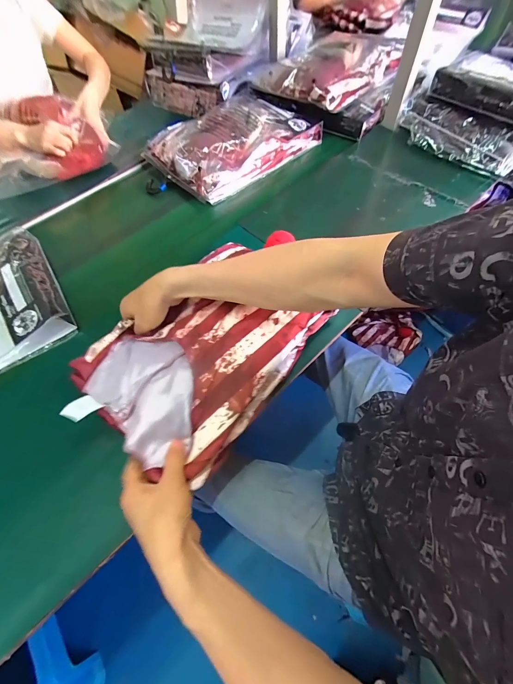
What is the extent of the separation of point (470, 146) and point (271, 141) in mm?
478

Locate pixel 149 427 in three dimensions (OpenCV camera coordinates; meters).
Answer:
(-0.134, 0.107, 0.359)

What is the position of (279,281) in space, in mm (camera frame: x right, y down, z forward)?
(28, -73, 348)

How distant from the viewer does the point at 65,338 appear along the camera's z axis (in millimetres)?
527

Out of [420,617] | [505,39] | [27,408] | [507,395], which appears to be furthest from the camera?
[505,39]

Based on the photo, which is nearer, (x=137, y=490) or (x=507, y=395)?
(x=507, y=395)

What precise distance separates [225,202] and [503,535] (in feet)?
2.429

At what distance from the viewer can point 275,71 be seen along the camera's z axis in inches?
32.22

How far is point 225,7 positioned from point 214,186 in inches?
26.65

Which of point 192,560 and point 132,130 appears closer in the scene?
point 192,560

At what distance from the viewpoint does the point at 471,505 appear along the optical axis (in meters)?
0.211

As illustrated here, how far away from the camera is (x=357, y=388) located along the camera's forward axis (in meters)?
0.630

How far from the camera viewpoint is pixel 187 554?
28.3cm

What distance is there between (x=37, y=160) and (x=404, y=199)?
93.0 centimetres

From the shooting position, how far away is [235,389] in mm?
376

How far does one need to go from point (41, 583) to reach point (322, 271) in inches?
19.63

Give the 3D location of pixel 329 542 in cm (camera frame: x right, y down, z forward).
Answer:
(11.9, 32.9, 46.9)

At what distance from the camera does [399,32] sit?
1025 mm

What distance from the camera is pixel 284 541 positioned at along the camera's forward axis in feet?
1.620

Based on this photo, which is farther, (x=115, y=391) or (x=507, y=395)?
(x=115, y=391)

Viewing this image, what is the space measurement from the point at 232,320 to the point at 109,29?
7.137 ft

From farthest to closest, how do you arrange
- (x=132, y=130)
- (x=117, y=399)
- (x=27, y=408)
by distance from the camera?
(x=132, y=130) → (x=27, y=408) → (x=117, y=399)

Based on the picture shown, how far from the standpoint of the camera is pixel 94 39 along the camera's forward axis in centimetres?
164.1
